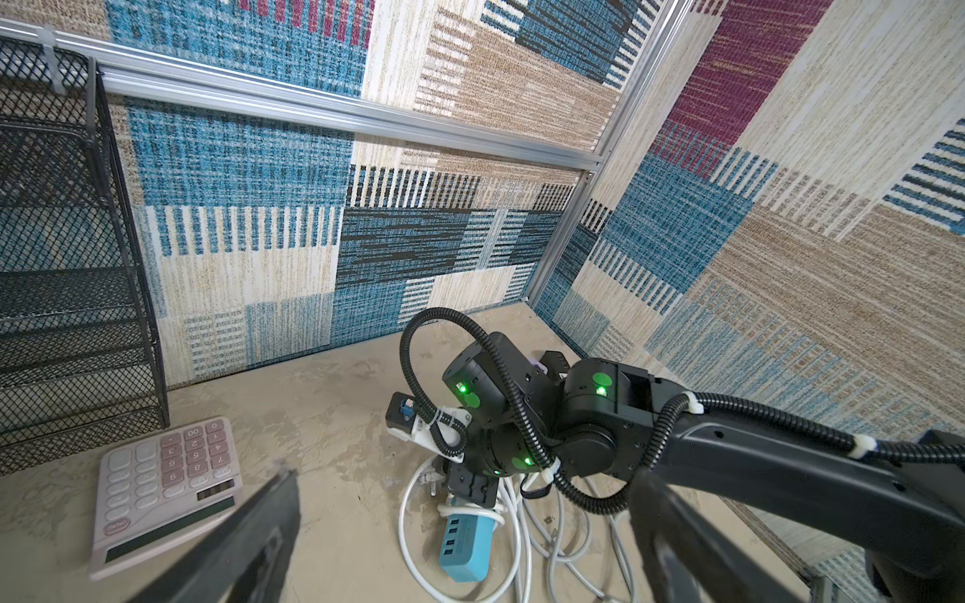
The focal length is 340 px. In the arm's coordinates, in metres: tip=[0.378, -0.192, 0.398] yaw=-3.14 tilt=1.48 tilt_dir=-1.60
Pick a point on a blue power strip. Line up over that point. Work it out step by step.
Blue power strip: pixel (467, 538)
Where the gripper would land: below the picture
Offset right in the picture ≈ 0.091 m
Offset up in the picture ≈ 0.119 m
Picture right, in the arm's axes = (cos(yaw), sin(yaw)) = (cos(-3.14), sin(-3.14)) = (-1.000, -0.002)
Picture up, in the arm's axes = (-sin(yaw), cos(yaw)) = (0.002, -1.000)
Move = offset right × picture right + offset up × picture up = 0.091 × (-1.000, -0.002) + 0.119 × (0.002, -1.000) = (-0.091, -0.119) m
New position = tip + move = (0.378, -0.192) + (-0.091, -0.119) = (0.287, -0.311) m
Distance to move = √((-0.091)² + (-0.119)²) = 0.150 m
Already lined up (within 0.02 m)? 0.150 ≥ 0.02, so no
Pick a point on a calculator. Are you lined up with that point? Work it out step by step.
Calculator: pixel (169, 482)
Where the gripper would land: below the picture
Offset right in the picture ≈ -0.232 m
Offset up in the picture ≈ 0.153 m
Picture right, in the arm's axes = (cos(yaw), sin(yaw)) = (cos(-3.14), sin(-3.14)) = (-1.000, -0.002)
Picture up, in the arm's axes = (-sin(yaw), cos(yaw)) = (0.002, -1.000)
Move = offset right × picture right + offset up × picture up = -0.232 × (-1.000, -0.002) + 0.153 × (0.002, -1.000) = (0.232, -0.153) m
New position = tip + move = (0.378, -0.192) + (0.232, -0.153) = (0.610, -0.345) m
Distance to move = √(0.232² + (-0.153)²) = 0.278 m
Lined up (within 0.02 m)? 0.278 ≥ 0.02, so no
